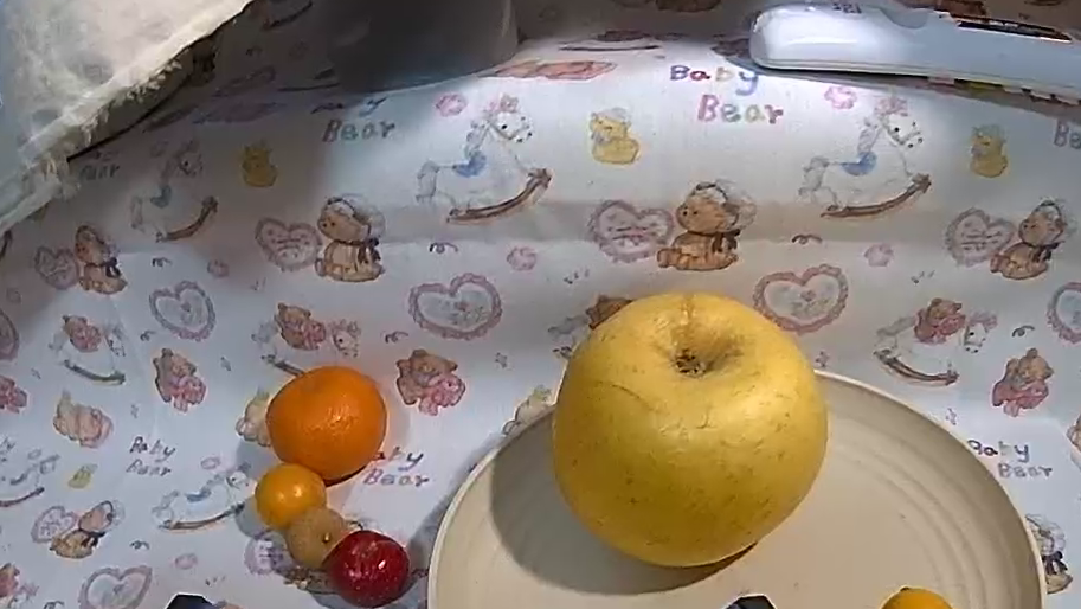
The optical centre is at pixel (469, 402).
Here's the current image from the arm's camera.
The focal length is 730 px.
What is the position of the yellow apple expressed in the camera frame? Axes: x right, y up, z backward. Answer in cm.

[6.0, -0.1, -19.1]

